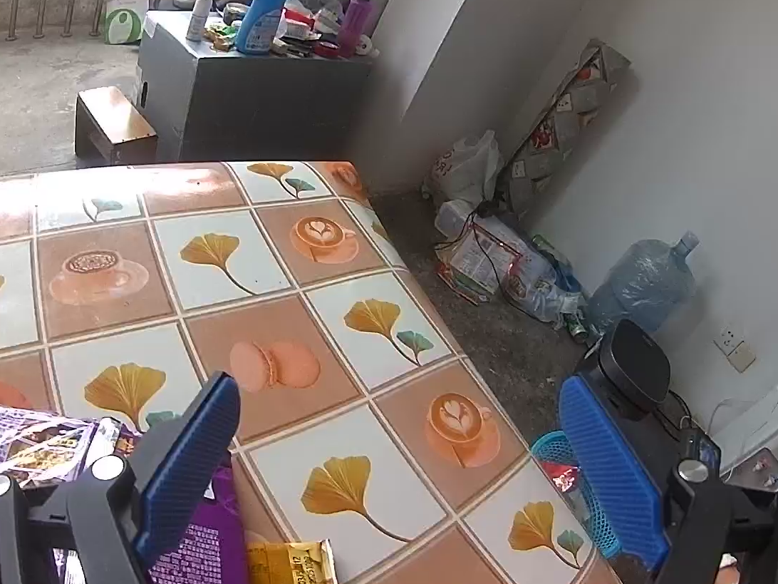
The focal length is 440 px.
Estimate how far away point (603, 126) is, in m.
1.364
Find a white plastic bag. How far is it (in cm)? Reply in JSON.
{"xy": [464, 171], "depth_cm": 140.2}
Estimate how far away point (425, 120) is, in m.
1.296
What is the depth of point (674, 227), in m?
1.257
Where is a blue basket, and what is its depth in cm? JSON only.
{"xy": [551, 448], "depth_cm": 69.2}
